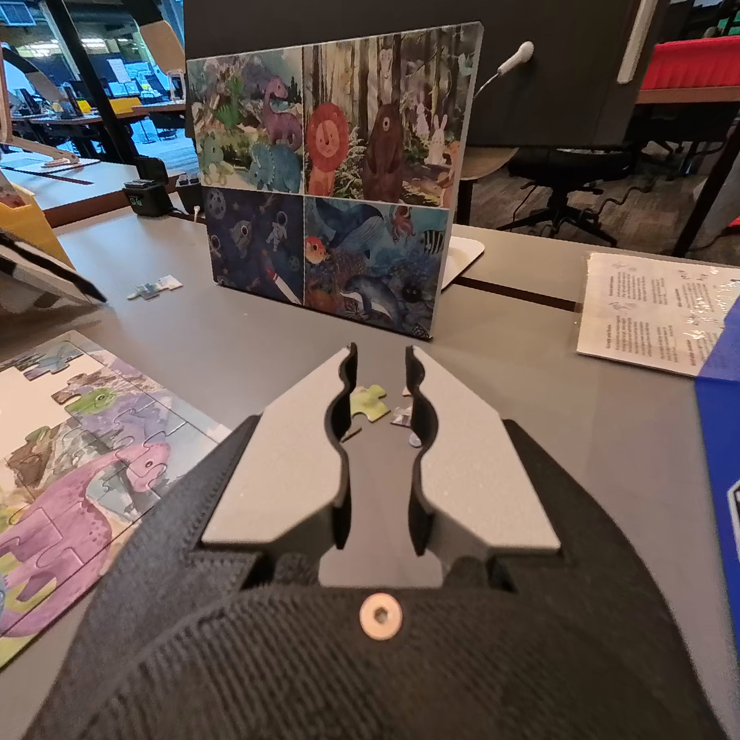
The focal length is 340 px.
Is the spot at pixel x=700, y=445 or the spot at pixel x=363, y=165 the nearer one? The spot at pixel x=700, y=445
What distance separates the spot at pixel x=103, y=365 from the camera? About 34.3 centimeters
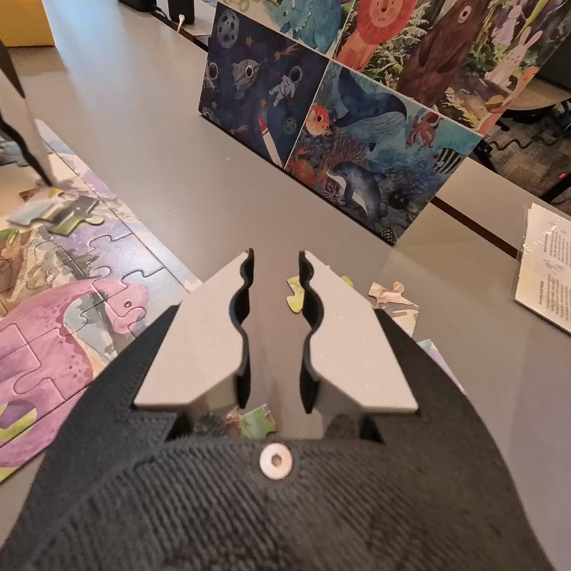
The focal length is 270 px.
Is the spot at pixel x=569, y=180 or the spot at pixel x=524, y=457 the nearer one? The spot at pixel x=524, y=457
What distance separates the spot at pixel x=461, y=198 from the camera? About 35.8 centimeters
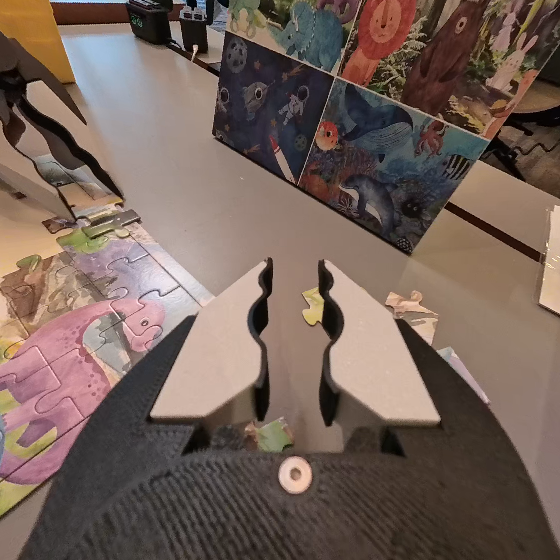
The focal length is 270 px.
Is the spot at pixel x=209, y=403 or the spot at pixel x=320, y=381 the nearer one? The spot at pixel x=209, y=403
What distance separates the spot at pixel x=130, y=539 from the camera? About 4.3 centimeters
